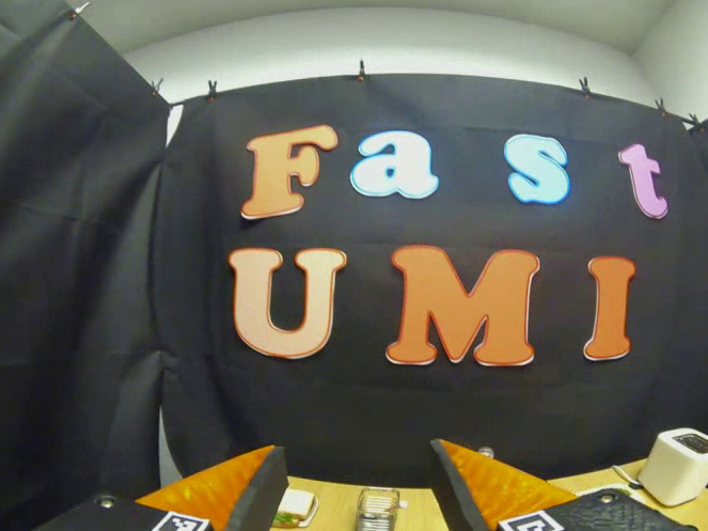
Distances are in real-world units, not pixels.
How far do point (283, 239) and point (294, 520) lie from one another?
0.776m

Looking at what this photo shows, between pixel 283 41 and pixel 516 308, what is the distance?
1377mm

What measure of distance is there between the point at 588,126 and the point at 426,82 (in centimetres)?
56.5

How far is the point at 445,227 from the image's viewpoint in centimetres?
84.3

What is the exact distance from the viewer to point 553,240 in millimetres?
797

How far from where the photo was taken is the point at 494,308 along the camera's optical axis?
2.590 feet

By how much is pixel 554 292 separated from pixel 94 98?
1.417 m

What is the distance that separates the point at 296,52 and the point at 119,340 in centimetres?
127.3

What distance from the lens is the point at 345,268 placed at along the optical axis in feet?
2.827

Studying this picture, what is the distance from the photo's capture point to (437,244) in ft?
2.749

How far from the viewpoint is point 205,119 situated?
1.010m

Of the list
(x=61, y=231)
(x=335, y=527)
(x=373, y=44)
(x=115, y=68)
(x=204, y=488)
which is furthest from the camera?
(x=373, y=44)

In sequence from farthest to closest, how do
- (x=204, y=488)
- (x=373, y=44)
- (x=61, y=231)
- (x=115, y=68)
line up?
(x=373, y=44)
(x=115, y=68)
(x=61, y=231)
(x=204, y=488)

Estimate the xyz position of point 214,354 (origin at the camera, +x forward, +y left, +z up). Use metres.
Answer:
(0.910, 0.411, -0.292)

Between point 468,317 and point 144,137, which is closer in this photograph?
point 468,317

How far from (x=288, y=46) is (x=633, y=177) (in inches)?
53.31

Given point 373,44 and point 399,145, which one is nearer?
point 399,145

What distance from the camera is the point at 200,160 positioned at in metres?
0.984

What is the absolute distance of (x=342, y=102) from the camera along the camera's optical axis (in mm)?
979

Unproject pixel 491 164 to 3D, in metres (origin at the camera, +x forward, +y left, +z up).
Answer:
(0.859, -0.382, 0.324)

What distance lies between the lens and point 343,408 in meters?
0.816

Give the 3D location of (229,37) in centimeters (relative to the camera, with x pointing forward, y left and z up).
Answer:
(109.8, 54.0, 113.7)

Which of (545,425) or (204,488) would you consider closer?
(204,488)
